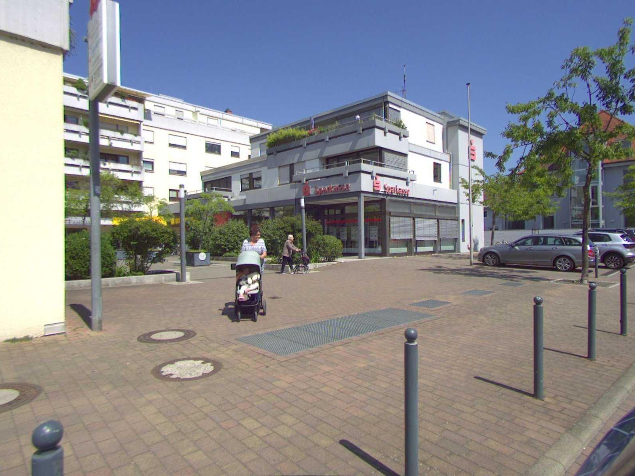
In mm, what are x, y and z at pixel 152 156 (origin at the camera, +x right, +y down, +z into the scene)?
(-16155, -7730, 38089)

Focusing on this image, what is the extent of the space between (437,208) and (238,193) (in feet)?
51.3

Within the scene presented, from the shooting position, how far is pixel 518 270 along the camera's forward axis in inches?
615

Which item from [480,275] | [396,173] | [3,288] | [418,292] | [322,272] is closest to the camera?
[3,288]

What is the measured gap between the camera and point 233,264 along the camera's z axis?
695 cm

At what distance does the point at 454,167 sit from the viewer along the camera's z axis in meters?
28.9

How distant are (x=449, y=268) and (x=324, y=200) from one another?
9884 millimetres

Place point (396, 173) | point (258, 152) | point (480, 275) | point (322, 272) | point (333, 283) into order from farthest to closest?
1. point (258, 152)
2. point (396, 173)
3. point (322, 272)
4. point (480, 275)
5. point (333, 283)

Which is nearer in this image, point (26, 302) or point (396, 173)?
point (26, 302)

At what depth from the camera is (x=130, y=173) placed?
1378 inches

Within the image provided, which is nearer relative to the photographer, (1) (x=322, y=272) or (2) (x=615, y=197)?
(1) (x=322, y=272)

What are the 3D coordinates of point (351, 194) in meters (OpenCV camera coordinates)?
(1.82, -2.26, 21.17)

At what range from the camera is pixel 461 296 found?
9.42 m

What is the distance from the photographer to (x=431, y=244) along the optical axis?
1051 inches

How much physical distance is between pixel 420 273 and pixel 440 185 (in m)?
14.8

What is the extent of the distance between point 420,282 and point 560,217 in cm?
3156

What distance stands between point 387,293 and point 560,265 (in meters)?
10.0

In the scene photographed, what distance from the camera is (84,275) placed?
11.1 m

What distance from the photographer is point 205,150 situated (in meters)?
42.2

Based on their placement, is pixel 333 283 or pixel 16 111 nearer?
pixel 16 111

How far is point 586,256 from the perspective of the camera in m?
12.5

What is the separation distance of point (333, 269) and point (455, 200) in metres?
15.5

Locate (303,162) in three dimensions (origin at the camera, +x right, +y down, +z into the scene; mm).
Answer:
(-964, -4936, 26727)
